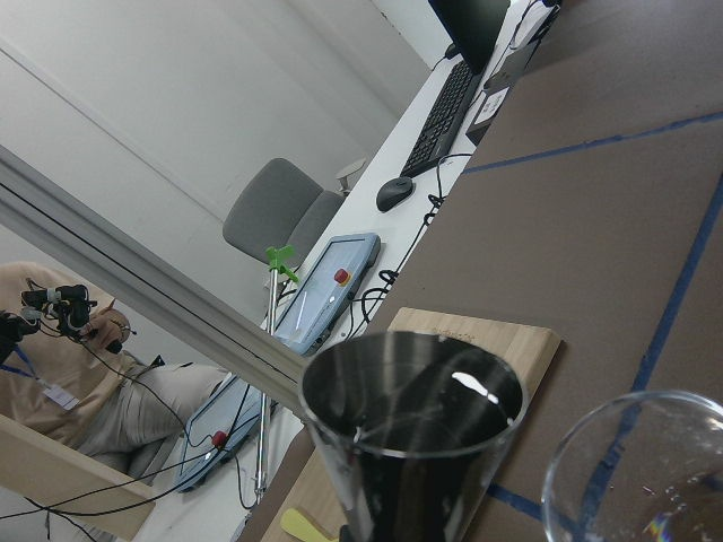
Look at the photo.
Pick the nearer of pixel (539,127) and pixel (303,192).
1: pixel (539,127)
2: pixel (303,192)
1: pixel (539,127)
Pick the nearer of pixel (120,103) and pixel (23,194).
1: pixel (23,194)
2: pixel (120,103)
1: pixel (23,194)
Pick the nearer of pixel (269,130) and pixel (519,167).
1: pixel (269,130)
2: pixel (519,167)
2: pixel (519,167)
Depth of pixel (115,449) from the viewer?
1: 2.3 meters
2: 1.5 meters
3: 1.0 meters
2: 1.5 meters
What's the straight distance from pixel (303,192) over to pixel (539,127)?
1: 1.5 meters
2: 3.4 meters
1: 1.5 meters
